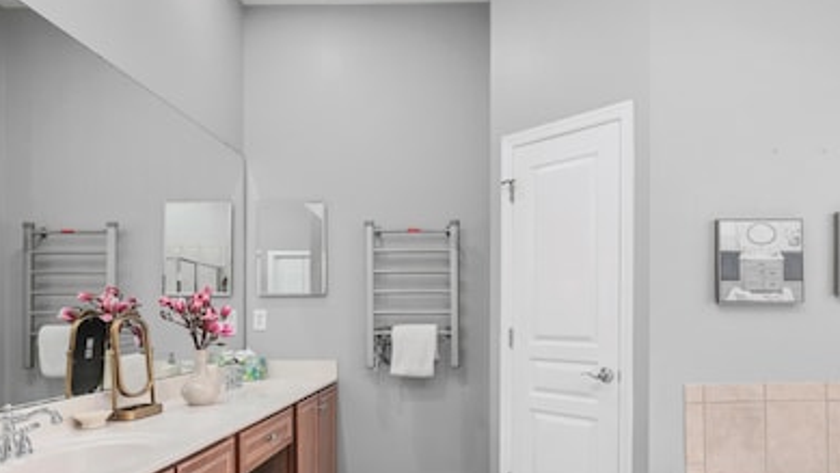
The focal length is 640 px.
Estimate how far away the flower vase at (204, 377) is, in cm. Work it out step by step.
Opposite edges: (202, 349), (201, 406)
True size ≈ 23.4 cm
Apparent size = √((202 - 201)² + (406 - 349)²) = 57 px
Distance = focal length · true size / apparent size = 640 · 23.4 / 57 = 262.7 cm
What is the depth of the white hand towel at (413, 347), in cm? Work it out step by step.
Opposite edges: (413, 323), (413, 378)
True size ≈ 29.8 cm
Apparent size = 378 - 323 = 55 px
Distance = focal length · true size / apparent size = 640 · 29.8 / 55 = 346.8 cm
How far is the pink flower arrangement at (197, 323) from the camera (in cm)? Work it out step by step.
Opposite edges: (171, 295), (221, 344)
True size ≈ 29.9 cm
Apparent size = √((221 - 171)² + (344 - 295)²) = 70 px
Distance = focal length · true size / apparent size = 640 · 29.9 / 70 = 273.4 cm
